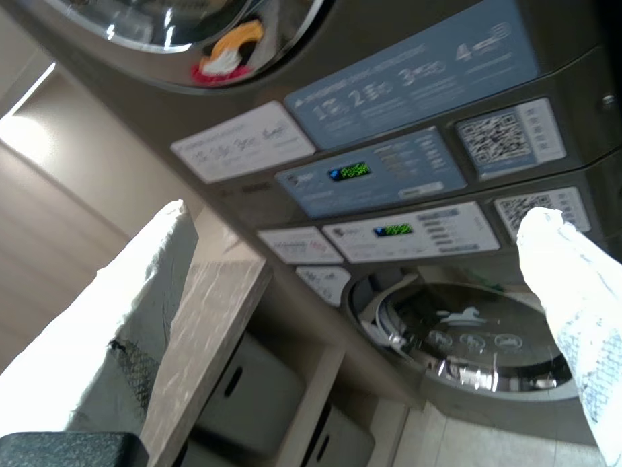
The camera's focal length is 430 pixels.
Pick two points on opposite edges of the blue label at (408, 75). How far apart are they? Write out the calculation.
Real size ≈ 9.3 cm
Edges: (396, 43), (425, 117)
Size in pixels = √((425 - 396)² + (117 - 43)²) = 79 px
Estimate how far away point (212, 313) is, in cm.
106.4
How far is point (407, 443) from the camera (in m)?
1.484
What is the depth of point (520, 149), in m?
0.515
